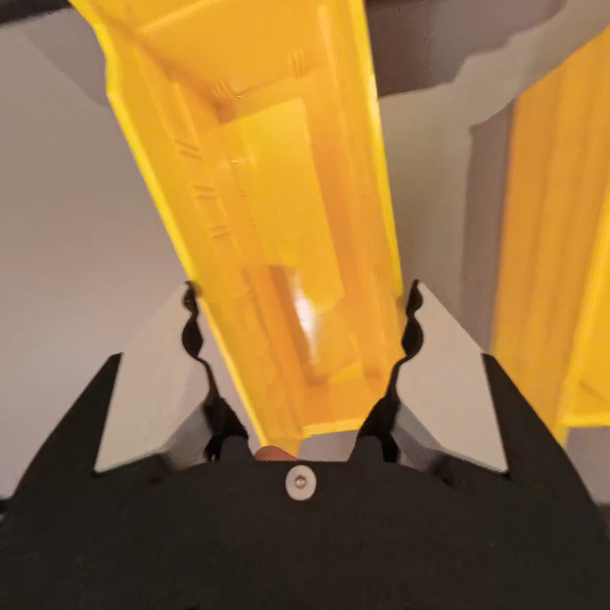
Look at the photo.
| the surface at (568, 219) distance from viewpoint | 6.1 in. |
| straight-line distance the surface at (474, 194) to the surface at (542, 99) | 2.6 in. |
| shallower of the surface at (474, 194) and the surface at (542, 99) | The surface at (542, 99). |
| the surface at (141, 59) depth | 4.8 in. |
| the surface at (223, 206) distance from viewpoint | 6.9 in. |
| deeper object, the surface at (551, 308) vs the surface at (10, 545) | The surface at (551, 308). |
